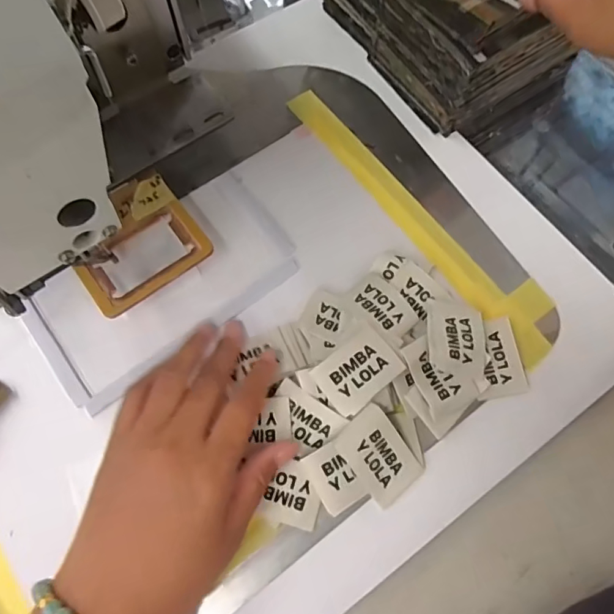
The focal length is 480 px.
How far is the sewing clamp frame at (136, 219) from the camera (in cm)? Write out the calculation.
Endpoints: (80, 281), (187, 210)
Real span ≈ 8.4 cm
Apparent span = √((187 - 80)² + (281 - 210)²) = 128 px
Distance = focal length · real span / apparent span = 480 · 8.4 / 128 = 31.5 cm
